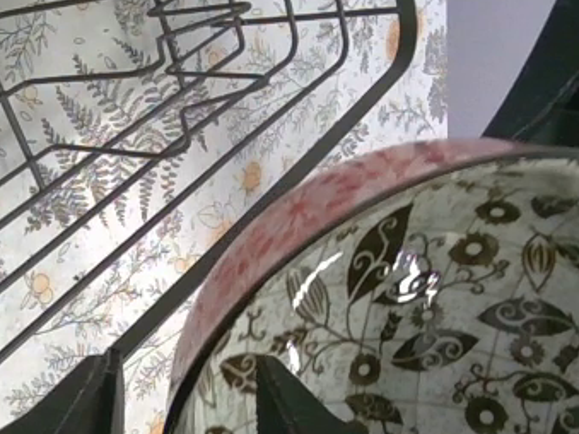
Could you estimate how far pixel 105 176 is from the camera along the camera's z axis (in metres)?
0.378

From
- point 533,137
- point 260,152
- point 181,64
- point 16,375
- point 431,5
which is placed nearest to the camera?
point 533,137

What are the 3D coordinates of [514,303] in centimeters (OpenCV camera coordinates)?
(5.4, 2.1, 18.5)

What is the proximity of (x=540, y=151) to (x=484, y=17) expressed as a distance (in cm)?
69.8

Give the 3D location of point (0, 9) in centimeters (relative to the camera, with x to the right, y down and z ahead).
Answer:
(-12.8, -9.2, 31.7)

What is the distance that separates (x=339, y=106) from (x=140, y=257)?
237 mm

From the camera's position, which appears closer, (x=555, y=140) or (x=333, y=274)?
(x=333, y=274)

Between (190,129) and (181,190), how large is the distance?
0.123 ft

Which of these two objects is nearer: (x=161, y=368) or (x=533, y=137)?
(x=533, y=137)

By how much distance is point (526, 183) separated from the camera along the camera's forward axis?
0.511 ft

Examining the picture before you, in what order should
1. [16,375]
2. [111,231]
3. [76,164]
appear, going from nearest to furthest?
1. [16,375]
2. [76,164]
3. [111,231]

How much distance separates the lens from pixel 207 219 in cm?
45.5

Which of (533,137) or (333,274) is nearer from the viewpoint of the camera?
(333,274)

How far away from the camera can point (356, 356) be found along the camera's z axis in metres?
0.186

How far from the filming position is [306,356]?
179 millimetres

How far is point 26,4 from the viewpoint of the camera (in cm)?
32.8

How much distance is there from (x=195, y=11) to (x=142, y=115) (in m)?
0.068

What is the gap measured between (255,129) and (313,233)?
37.2 centimetres

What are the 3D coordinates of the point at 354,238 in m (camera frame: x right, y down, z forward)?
(0.014, 0.005, 0.169)

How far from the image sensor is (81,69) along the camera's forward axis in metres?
0.359

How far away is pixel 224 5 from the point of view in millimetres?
421

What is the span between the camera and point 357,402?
18.8 centimetres
